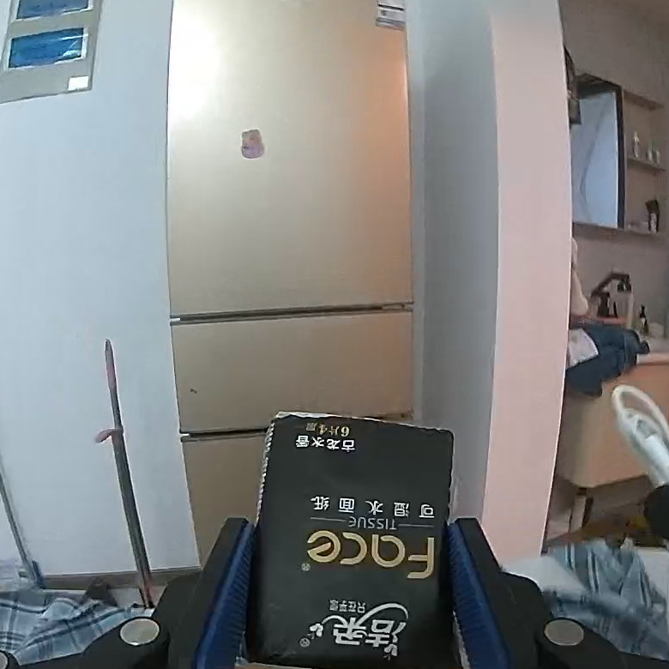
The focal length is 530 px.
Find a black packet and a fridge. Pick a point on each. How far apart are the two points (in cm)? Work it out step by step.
Black packet: pixel (349, 572), depth ≈ 10.8 cm
Fridge: pixel (287, 99), depth ≈ 96.8 cm
Gap in the image plane ≈ 66.2 cm
Depth gap = 96.8 − 10.8 = 86.0 cm
Straight-line distance = √(gap in the image plane² + depth gap²) = √(66.2² + 86.0²) = 108.5 cm
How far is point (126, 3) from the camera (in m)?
1.20
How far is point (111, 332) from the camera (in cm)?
145.7
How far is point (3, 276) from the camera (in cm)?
132.0
